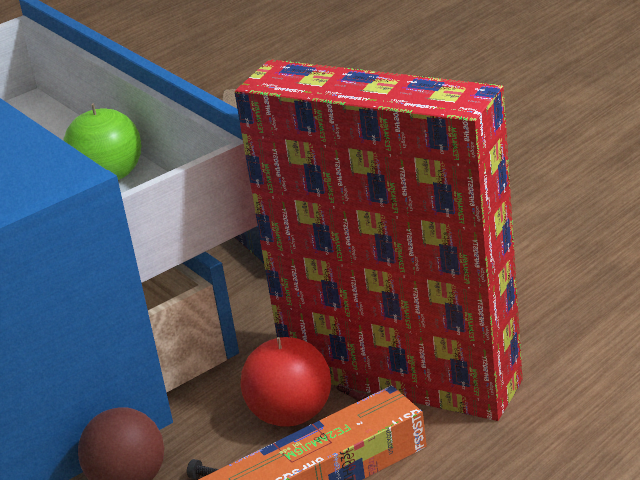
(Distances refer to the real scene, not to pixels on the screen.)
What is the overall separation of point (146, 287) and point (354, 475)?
0.304 m

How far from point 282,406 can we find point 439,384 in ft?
0.419

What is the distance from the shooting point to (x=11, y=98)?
1.500 m

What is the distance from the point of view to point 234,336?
1.267 metres

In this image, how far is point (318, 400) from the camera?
1.184 m

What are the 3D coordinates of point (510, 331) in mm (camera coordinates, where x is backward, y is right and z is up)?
(-1176, 151, -72)

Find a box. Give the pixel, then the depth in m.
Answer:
[388, 228], 1.128 m

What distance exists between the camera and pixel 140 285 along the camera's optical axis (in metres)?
1.159

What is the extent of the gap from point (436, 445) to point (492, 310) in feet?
0.397

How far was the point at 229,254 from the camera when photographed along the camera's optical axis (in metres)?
1.443

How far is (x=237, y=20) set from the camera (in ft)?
6.284

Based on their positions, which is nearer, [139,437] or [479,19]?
[139,437]

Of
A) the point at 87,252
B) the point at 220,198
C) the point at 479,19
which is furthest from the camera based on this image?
the point at 479,19

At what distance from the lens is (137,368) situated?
118.9cm

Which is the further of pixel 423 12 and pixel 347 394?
pixel 423 12

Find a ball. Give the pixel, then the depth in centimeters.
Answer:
(121, 446), 112.7 centimeters

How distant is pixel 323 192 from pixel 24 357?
0.847 ft

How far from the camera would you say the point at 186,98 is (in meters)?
1.255

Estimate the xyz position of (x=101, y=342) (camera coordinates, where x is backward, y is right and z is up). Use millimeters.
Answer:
(-1157, -170, -80)
